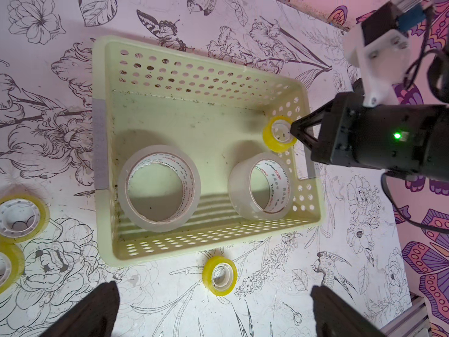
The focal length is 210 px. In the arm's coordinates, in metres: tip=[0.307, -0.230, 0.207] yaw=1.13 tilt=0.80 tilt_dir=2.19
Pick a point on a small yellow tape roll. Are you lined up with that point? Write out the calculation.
Small yellow tape roll: pixel (221, 268)
Going straight down, the gripper lands at: (159, 260)
Gap right in the picture ≈ 0.114 m
Gap up in the picture ≈ -0.030 m
Picture right, in the arm's axes = (cos(yaw), sin(yaw)) = (cos(1.13), sin(1.13)) = (0.427, 0.904)
Picture up, in the arm's axes = (-sin(yaw), cos(yaw)) = (-0.904, 0.427)
Move = gap right × picture right + gap up × picture up = 0.114 × (0.427, 0.904) + (-0.030) × (-0.904, 0.427) = (0.076, 0.090) m
Target = tip + move = (0.307, -0.230) + (0.076, 0.090) = (0.383, -0.140) m
Length of the move = √(0.076² + 0.090²) = 0.118 m
Lined up (within 0.02 m)? 0.118 ≥ 0.02, so no
